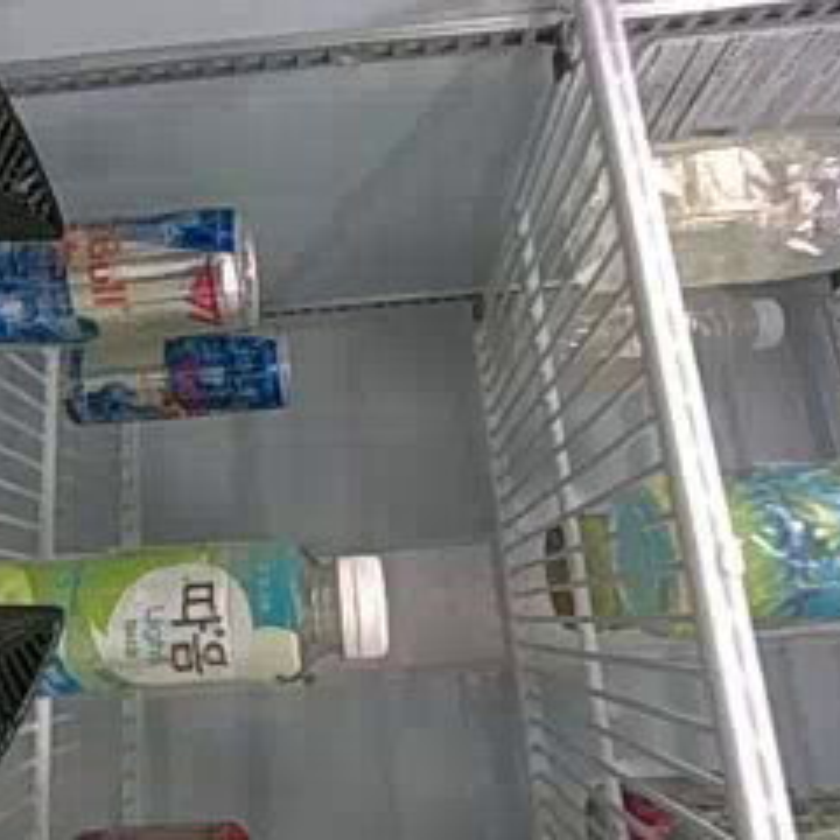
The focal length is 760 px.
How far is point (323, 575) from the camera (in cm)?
29.3
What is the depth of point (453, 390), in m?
0.607
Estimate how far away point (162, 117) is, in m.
0.363
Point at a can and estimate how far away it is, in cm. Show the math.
Pixel: (190, 376)
Edges: (69, 386), (289, 369)
Span in pixels = √((289 - 69)² + (386 - 369)²) = 221 px
True span ≈ 12.9 cm
Distance = focal length × true span / span in pixels = 760 × 12.9 / 221 = 44.4 cm
